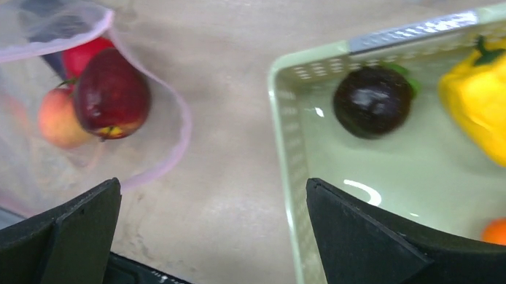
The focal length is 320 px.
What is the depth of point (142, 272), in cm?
43.0
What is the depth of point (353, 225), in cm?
9.8
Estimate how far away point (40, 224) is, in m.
0.089
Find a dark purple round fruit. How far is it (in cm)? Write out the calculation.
Location: (373, 95)
Endpoints: (358, 70), (389, 132)
Size in the image = √((389 − 358)² + (132 − 70)²) = 69 px
True size ≈ 5.7 cm
Distance = focal length × true size / size in the image = 320 × 5.7 / 69 = 26.4 cm
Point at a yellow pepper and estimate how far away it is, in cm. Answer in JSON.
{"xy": [480, 84], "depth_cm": 21.8}
